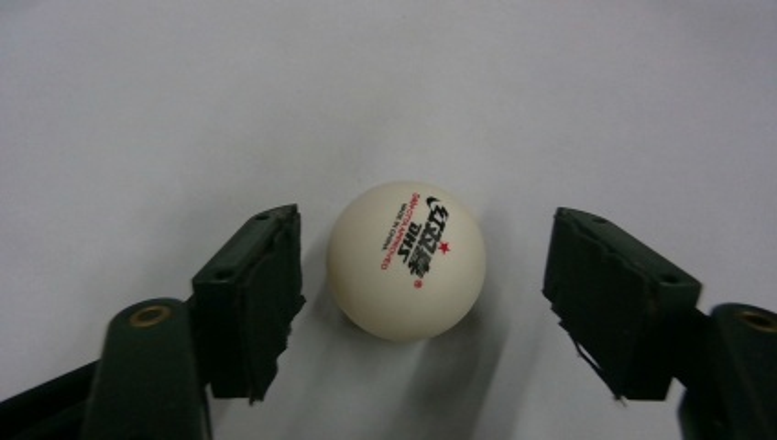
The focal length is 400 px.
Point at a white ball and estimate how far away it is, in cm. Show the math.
Location: (405, 253)
Opposite edges: (405, 182), (405, 340)
Size in pixels = 340 - 182 = 158 px
Physical size ~ 3.5 cm
Distance = focal length * physical size / size in pixels = 400 * 3.5 / 158 = 8.9 cm
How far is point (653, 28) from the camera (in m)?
0.17
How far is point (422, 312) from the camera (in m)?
0.08
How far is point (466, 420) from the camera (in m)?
0.11
